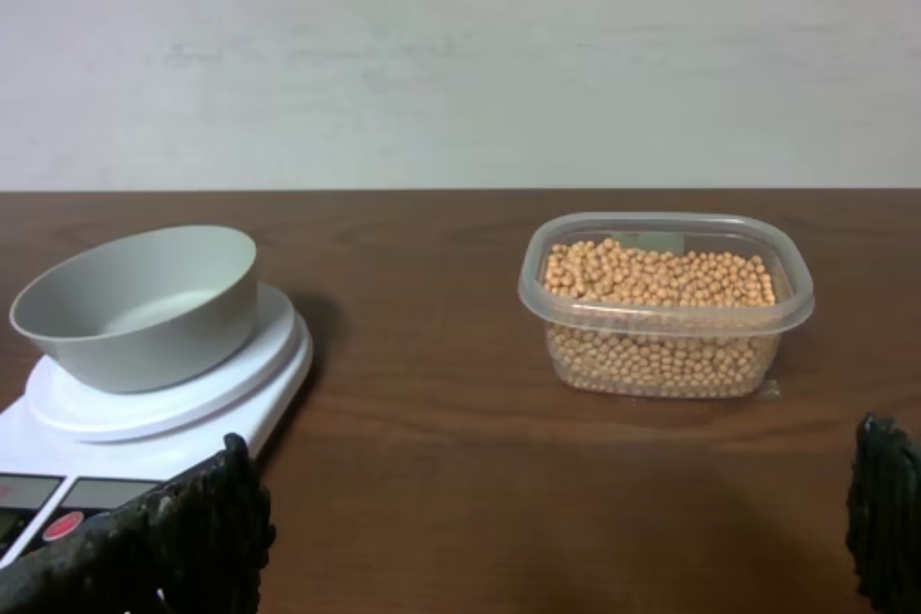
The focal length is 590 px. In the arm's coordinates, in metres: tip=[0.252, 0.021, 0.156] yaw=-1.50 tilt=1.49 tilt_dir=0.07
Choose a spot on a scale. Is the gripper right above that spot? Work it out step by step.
Scale: at (83, 446)
Going straight down, the gripper lands: below the image
Offset right in the image ≈ -0.245 m
Offset up in the image ≈ 0.156 m
Image right, in the arm's axes = (cos(yaw), sin(yaw)) = (cos(-1.50), sin(-1.50)) = (0.071, -0.997)
Image up, in the arm's axes = (-sin(yaw), cos(yaw)) = (0.997, 0.071)
Move = offset right · image right + offset up · image up = -0.245 · (0.071, -0.997) + 0.156 · (0.997, 0.071) = (0.138, 0.255) m
Target = tip + move = (0.252, 0.021) + (0.138, 0.255) = (0.390, 0.276) m
Distance to move = √(0.138² + 0.255²) = 0.290 m
Lined up (within 0.02 m)? 0.290 ≥ 0.02, so no
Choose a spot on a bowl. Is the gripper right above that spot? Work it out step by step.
Bowl: at (176, 322)
Going straight down, the gripper lands: below the image
Offset right in the image ≈ -0.186 m
Offset up in the image ≈ 0.178 m
Image right, in the arm's axes = (cos(yaw), sin(yaw)) = (cos(-1.50), sin(-1.50)) = (0.071, -0.997)
Image up, in the arm's axes = (-sin(yaw), cos(yaw)) = (0.997, 0.071)
Move = offset right · image right + offset up · image up = -0.186 · (0.071, -0.997) + 0.178 · (0.997, 0.071) = (0.164, 0.198) m
Target = tip + move = (0.252, 0.021) + (0.164, 0.198) = (0.416, 0.219) m
Distance to move = √(0.164² + 0.198²) = 0.257 m
Lined up (within 0.02 m)? 0.257 ≥ 0.02, so no
